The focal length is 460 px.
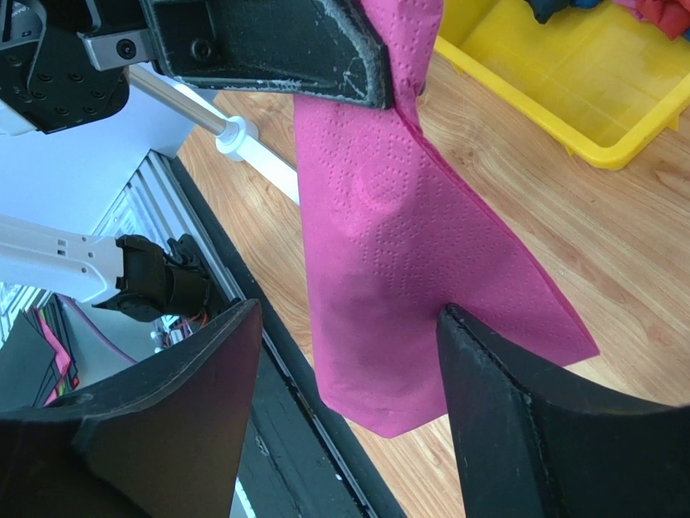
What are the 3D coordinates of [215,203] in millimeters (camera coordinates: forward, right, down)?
(672, -187, -81)

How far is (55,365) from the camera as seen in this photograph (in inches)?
30.92

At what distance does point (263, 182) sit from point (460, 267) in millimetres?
521

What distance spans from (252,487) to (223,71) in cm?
49.6

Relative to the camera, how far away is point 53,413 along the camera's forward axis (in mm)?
63

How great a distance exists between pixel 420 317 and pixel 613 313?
0.282m

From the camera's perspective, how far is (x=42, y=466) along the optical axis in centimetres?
5.1

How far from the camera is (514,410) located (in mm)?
77

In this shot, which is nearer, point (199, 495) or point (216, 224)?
point (199, 495)

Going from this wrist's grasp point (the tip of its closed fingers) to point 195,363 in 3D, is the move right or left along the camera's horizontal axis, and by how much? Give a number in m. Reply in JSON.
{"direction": "left", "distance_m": 0.031}

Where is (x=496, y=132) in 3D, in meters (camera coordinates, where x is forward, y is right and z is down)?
(0.446, 0.147, -0.123)

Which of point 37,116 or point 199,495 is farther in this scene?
point 37,116

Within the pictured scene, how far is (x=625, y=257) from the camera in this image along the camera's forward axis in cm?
36.3

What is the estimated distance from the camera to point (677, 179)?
1.158 feet

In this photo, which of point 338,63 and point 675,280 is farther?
point 675,280

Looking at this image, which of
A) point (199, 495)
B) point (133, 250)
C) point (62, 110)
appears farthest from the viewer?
point (133, 250)

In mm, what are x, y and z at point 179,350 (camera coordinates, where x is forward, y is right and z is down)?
(104, -37, 20)

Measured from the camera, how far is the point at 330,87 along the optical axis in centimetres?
10.9

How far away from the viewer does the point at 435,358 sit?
0.165 metres

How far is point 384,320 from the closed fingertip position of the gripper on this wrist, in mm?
14

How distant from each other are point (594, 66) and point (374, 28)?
1.292 feet

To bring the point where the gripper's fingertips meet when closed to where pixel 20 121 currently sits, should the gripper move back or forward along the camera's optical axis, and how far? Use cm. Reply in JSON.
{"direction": "forward", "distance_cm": 9.7}

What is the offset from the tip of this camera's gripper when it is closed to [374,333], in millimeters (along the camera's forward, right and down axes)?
(10, 10, 9)

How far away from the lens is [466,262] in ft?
0.424

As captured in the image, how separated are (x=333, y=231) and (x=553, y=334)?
7.4cm

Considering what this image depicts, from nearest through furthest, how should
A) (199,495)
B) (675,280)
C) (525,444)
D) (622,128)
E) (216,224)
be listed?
(525,444)
(199,495)
(675,280)
(622,128)
(216,224)

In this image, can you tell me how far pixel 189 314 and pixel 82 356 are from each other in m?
0.311
